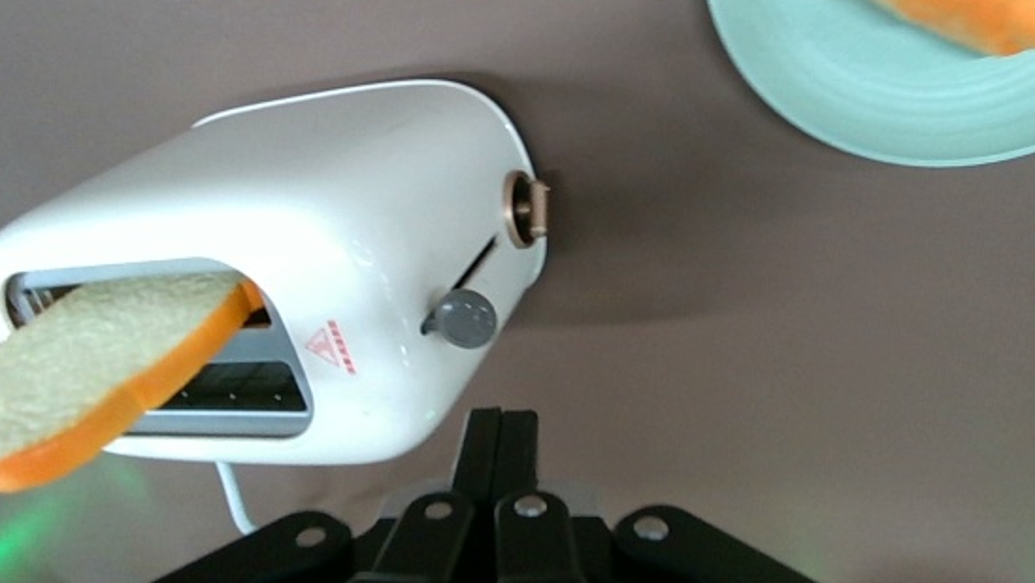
Q: What gripper opening do I need for the toaster button in mm? Answer in JSON.
A: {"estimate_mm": 23}
Q: quick check: the round tan knob or the bread closer to cam? Answer in JSON.
A: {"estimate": "bread"}
Q: What's the camera depth reading for the toaster button in mm? Answer in JSON.
A: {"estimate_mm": 270}
Q: Estimate, in the real 3D scene, the distance from the toaster button near (459, 319) to the bread near (85, 374). Measure in mm. Answer in JSON.
A: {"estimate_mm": 136}
